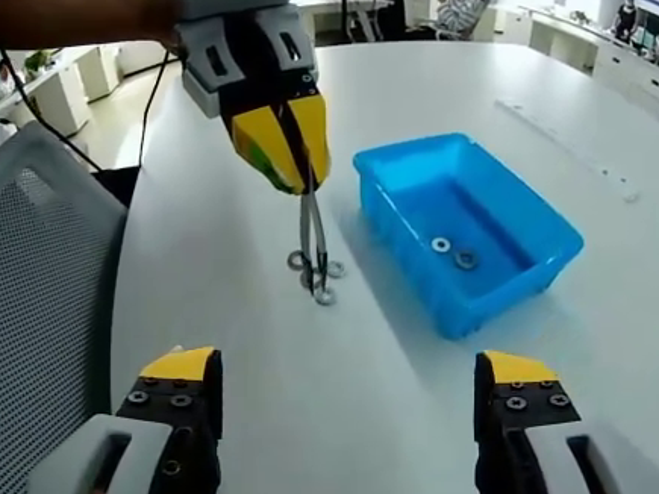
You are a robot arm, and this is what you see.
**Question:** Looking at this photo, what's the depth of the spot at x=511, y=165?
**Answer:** 33.1 cm

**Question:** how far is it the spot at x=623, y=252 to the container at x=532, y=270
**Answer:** 18.7 cm

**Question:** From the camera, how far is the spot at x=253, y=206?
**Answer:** 30.3 cm

